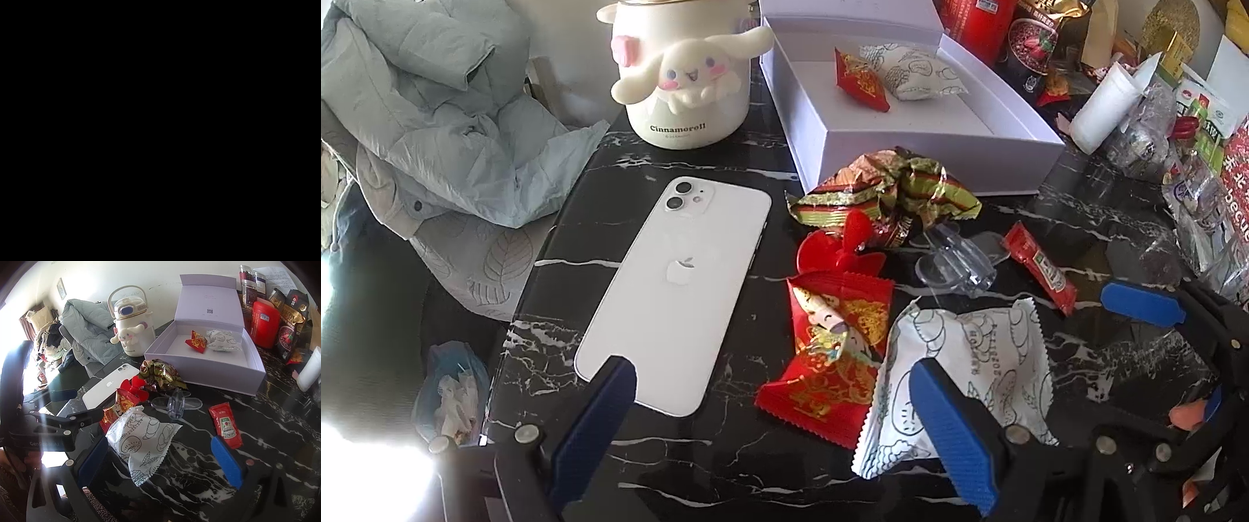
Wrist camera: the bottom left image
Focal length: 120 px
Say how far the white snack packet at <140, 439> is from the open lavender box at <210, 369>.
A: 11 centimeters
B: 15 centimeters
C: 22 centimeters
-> B: 15 centimeters
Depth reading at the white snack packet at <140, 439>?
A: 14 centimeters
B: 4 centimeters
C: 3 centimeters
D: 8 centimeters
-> A: 14 centimeters
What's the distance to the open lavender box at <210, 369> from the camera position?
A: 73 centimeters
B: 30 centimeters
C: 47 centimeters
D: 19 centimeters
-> D: 19 centimeters
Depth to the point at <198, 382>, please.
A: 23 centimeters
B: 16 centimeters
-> A: 23 centimeters
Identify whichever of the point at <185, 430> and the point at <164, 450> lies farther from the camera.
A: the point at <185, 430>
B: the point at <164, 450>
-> A: the point at <185, 430>
